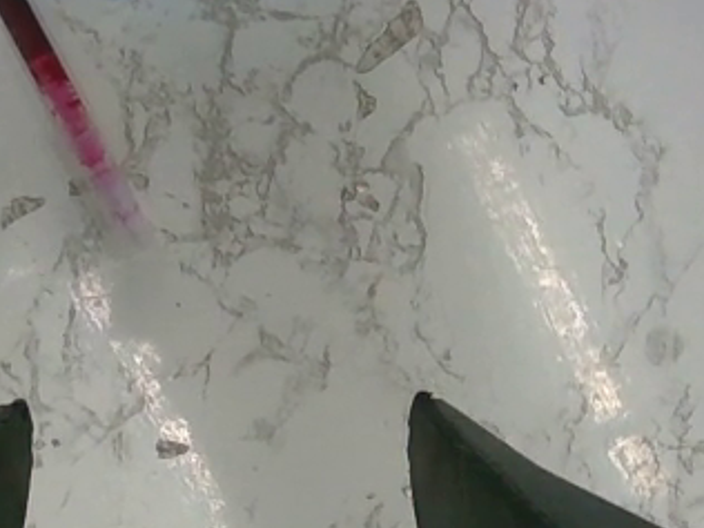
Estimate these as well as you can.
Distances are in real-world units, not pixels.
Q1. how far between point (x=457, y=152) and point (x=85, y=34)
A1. Between point (x=457, y=152) and point (x=85, y=34), the distance is 4.8 inches.

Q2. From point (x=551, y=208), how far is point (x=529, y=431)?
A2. The segment joining point (x=551, y=208) and point (x=529, y=431) has a length of 2.9 inches.

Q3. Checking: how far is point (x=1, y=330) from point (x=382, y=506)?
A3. Point (x=1, y=330) and point (x=382, y=506) sit about 5.5 inches from each other.

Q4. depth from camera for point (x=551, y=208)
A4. The depth at point (x=551, y=208) is 11.5 inches.

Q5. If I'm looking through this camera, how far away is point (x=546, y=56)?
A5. Point (x=546, y=56) appears at a camera distance of 11.2 inches.

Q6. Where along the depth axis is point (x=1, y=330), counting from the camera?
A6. Along the camera's viewing axis, point (x=1, y=330) is 10.6 inches out.

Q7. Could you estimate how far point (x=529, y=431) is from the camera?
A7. Relative to the camera, point (x=529, y=431) sits at a depth of 11.8 inches.

